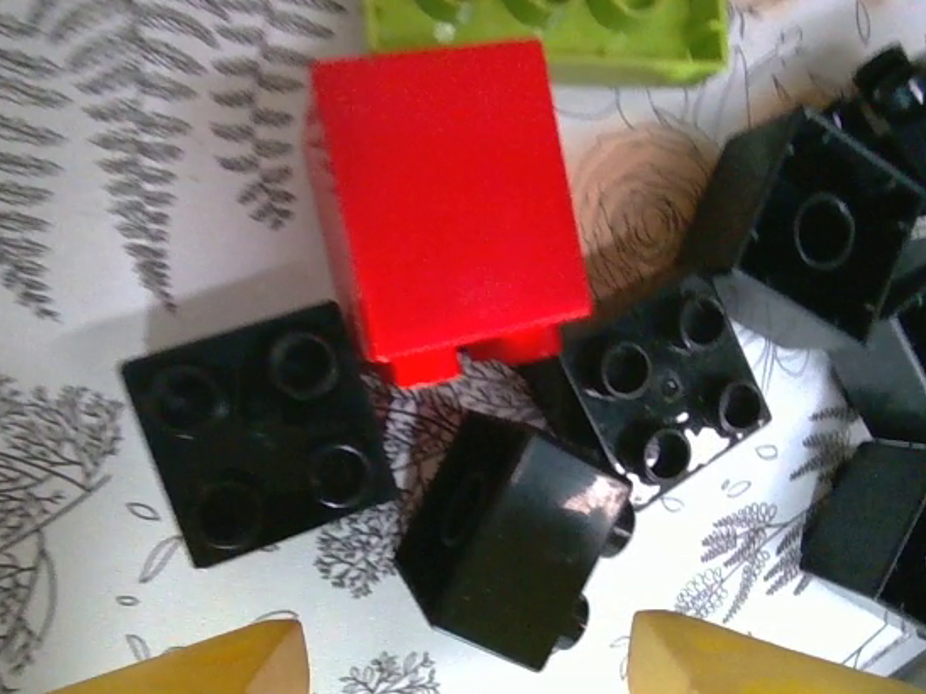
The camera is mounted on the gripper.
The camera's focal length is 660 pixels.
To reach the flower-printed table cover near x=109, y=202, the lime green lego near x=598, y=41 would have to move horizontally in the image, toward the left.
Relative to the red two-by-two plastic brick near x=437, y=170, the flower-printed table cover near x=109, y=202 is on the left in the image.
Looking at the image, the flower-printed table cover near x=109, y=202 is positioned relative to the lime green lego near x=598, y=41 in this vertical direction: down.
